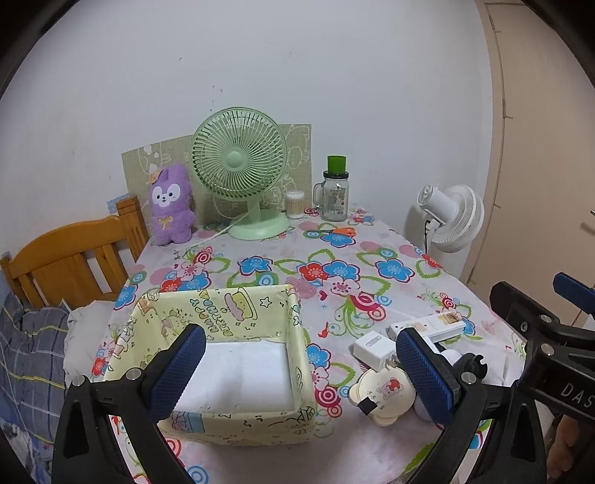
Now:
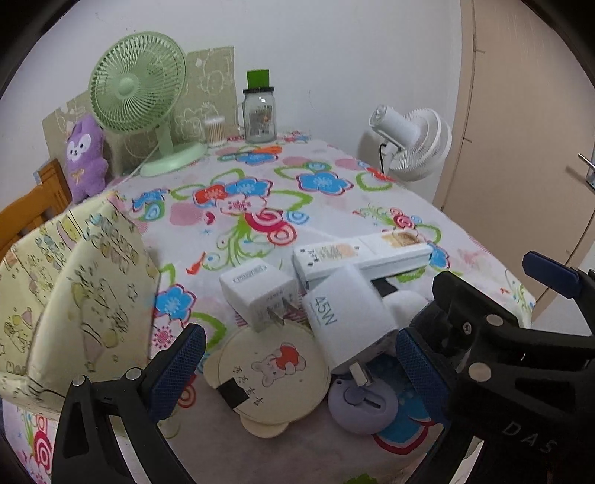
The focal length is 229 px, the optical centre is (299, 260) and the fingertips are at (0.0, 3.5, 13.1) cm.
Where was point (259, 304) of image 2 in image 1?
[383, 358]
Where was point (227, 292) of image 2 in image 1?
[358, 351]
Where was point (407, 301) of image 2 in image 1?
[451, 355]
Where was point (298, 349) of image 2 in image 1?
[399, 380]
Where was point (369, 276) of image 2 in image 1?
[433, 341]
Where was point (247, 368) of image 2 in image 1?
[374, 391]
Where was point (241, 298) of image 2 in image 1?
[375, 355]
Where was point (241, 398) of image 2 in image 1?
[373, 406]
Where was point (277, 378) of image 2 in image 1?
[390, 395]
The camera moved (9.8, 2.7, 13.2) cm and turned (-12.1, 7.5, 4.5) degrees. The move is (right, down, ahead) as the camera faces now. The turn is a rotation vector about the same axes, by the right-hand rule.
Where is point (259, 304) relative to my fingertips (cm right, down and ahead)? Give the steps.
Same point in image 1: (383, 358)
Lens distortion: too large to triangulate
Estimated depth ~ 14.0 cm
Right of the camera = (x - centre x) * depth / focal length = (259 - 299) * 14.0 / 229 = -2.4 cm
Down from the camera = (y - centre y) * depth / focal length = (304 - 260) * 14.0 / 229 = 2.7 cm
From the fingertips = (right, down, depth) - fingertips = (-2.4, 2.7, 14.0) - (0.0, 3.5, 13.1) = (-2.4, -0.8, 0.9) cm
If I closed now, would that point be between the fingertips? maybe
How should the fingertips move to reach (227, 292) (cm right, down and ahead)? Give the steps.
Same point in image 1: (358, 351)
Lens distortion: too large to triangulate
Estimated depth ~ 16.1 cm
Right of the camera ~ -5.3 cm
Down from the camera ~ 2.4 cm
From the fingertips = (right, down, depth) - fingertips = (-5.3, 2.4, 16.1) - (0.0, 3.5, 13.1) = (-5.3, -1.1, 3.0) cm
If I closed now, would that point be between the fingertips? no
